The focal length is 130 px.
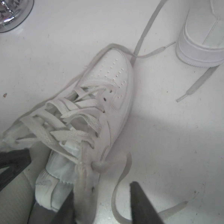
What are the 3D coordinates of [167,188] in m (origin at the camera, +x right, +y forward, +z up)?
(0.069, 0.167, -0.091)

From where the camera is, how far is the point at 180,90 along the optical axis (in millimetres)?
206

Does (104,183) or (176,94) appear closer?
(104,183)

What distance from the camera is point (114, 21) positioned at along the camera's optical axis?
10.63 inches

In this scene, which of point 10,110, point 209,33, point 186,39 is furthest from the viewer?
point 10,110

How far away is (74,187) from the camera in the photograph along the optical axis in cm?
8.0

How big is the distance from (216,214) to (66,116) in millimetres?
197

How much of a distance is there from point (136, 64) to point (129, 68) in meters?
0.024

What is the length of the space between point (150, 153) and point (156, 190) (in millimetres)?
43

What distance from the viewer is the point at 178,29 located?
242 mm

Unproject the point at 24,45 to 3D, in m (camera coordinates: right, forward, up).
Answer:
(-0.216, 0.289, 0.153)

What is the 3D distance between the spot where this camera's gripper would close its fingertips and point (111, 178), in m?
0.090

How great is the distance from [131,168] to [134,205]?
0.103 metres

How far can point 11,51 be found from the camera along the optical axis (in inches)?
11.35

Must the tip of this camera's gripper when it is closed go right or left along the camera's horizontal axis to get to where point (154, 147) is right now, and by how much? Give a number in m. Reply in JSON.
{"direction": "right", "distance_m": 0.065}

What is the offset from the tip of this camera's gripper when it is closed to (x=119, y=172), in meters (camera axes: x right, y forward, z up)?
(0.017, 0.085, -0.026)

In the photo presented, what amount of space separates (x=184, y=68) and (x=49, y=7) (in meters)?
0.353

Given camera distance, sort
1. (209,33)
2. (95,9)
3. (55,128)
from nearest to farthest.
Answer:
(55,128) < (209,33) < (95,9)

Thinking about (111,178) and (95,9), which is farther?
(95,9)

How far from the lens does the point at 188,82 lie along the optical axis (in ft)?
0.685

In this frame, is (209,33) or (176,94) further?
(176,94)

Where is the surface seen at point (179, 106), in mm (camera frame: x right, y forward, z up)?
(97, 199, 7)

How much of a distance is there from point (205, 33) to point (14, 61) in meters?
0.358

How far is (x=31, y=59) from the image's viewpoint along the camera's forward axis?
27.0cm

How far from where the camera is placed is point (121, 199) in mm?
167

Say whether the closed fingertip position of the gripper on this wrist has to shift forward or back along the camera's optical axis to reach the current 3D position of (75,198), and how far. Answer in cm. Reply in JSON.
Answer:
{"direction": "back", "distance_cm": 2.1}

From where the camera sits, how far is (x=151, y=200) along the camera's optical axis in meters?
0.164
